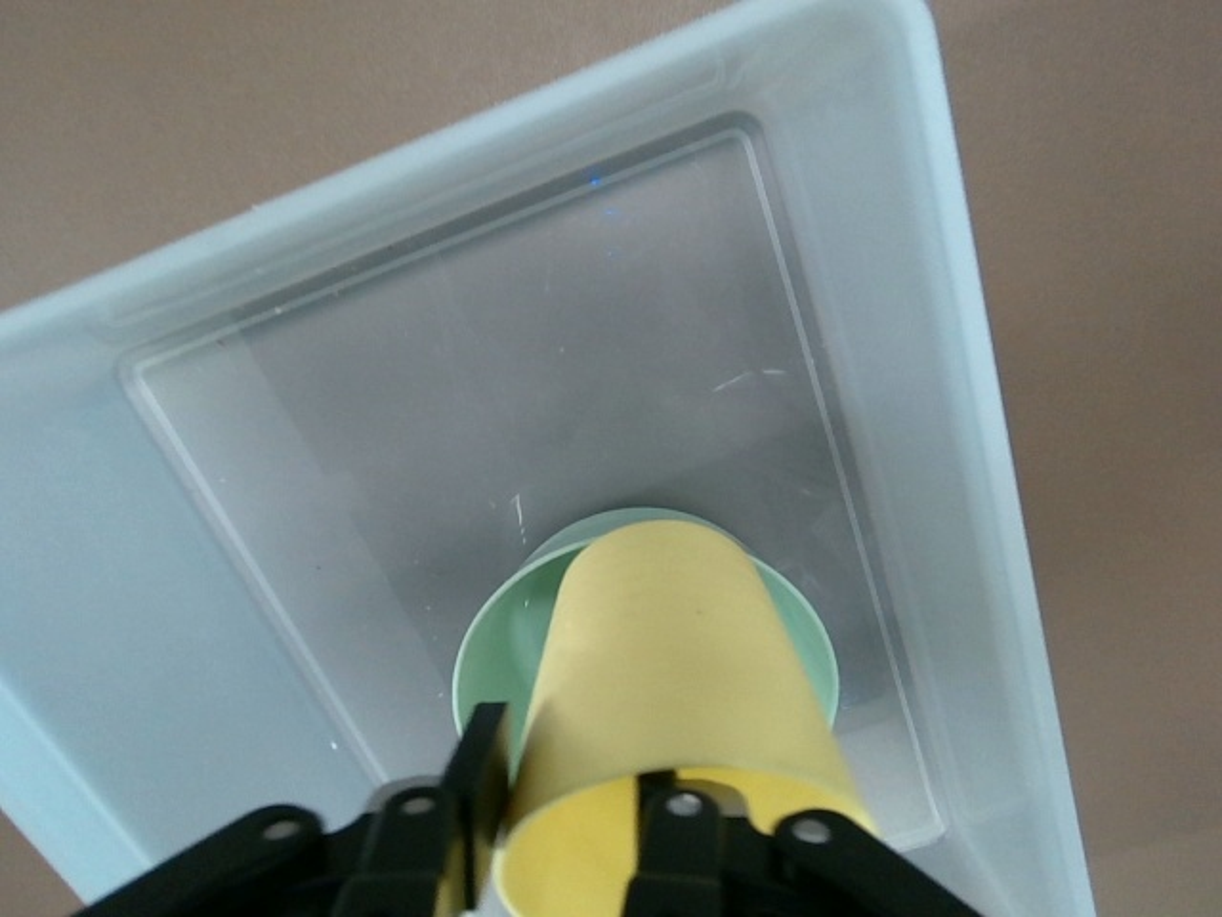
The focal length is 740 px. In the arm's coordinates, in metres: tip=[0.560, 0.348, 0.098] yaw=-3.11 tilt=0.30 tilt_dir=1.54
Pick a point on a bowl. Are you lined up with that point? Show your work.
Bowl: at (493, 640)
Where the gripper would land: (589, 553)
Gap right in the image ≈ -0.033 m
Gap up in the image ≈ -0.030 m
Image right, in the arm's axes = (cos(yaw), sin(yaw)) = (cos(-3.11), sin(-3.11)) = (-1.000, -0.032)
Image up, in the arm's axes = (-sin(yaw), cos(yaw)) = (0.032, -1.000)
Move = gap right × image right + gap up × image up = -0.033 × (-1.000, -0.032) + (-0.030) × (0.032, -1.000) = (0.032, 0.031) m
Goal = tip + move = (0.560, 0.348) + (0.032, 0.031) = (0.592, 0.379) m
Distance to move = √(0.032² + 0.031²) = 0.045 m
Lined up (within 0.02 m)? 0.045 ≥ 0.02, so no
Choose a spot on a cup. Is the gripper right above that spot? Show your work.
Cup: at (659, 652)
Where the gripper would land: (589, 553)
Gap right in the image ≈ 0.020 m
Gap up in the image ≈ 0.023 m (as if seen from straight overhead; perspective puts the point's pixel below the landing spot)
Image right, in the arm's axes = (cos(yaw), sin(yaw)) = (cos(-3.11), sin(-3.11)) = (-1.000, -0.032)
Image up, in the arm's axes = (-sin(yaw), cos(yaw)) = (0.032, -1.000)
Move = gap right × image right + gap up × image up = 0.020 × (-1.000, -0.032) + 0.023 × (0.032, -1.000) = (-0.019, -0.024) m
Goal = tip + move = (0.560, 0.348) + (-0.019, -0.024) = (0.541, 0.324) m
Distance to move = √((-0.019)² + (-0.024)²) = 0.031 m
Lined up (within 0.02 m)? 0.031 ≥ 0.02, so no
